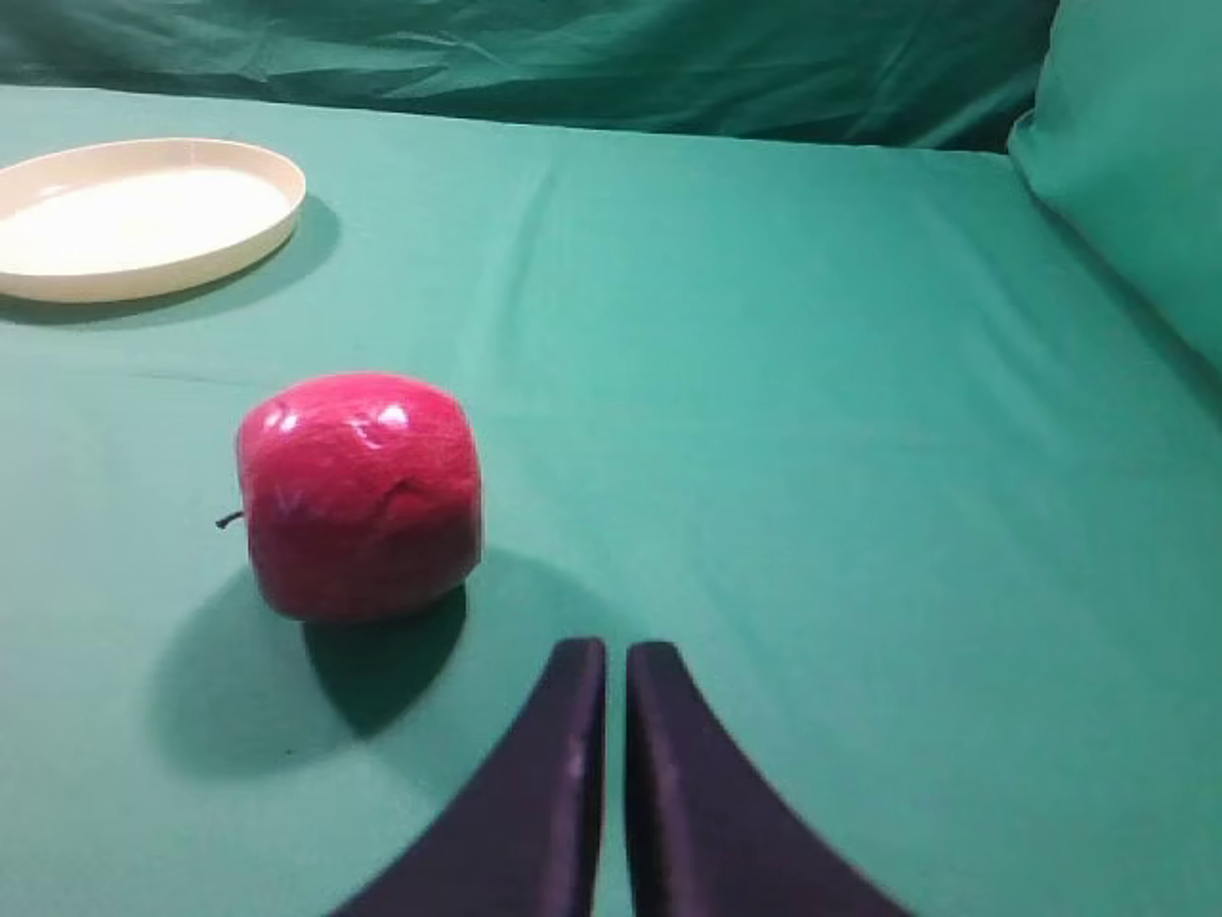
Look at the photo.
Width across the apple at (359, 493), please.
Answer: About 67 mm
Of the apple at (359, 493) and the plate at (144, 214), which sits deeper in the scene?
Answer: The plate
